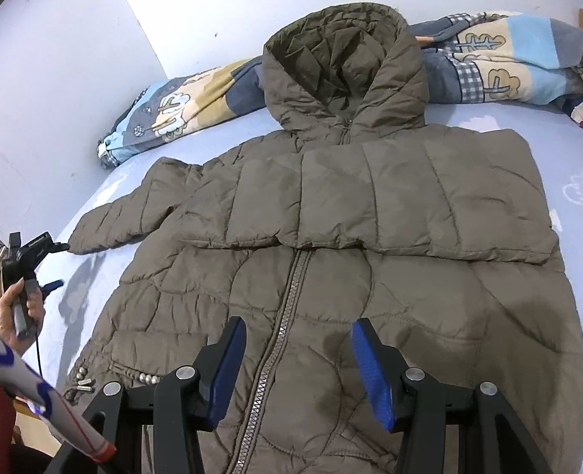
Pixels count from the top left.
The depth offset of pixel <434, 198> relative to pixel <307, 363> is 1.7 in.
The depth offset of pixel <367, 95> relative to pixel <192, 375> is 10.9 in.
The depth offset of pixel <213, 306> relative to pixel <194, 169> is -8.0 in.
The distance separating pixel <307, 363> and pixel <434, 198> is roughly 6.9 in.
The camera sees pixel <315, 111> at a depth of 15.2 in.
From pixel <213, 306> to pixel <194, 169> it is 11.4 in.
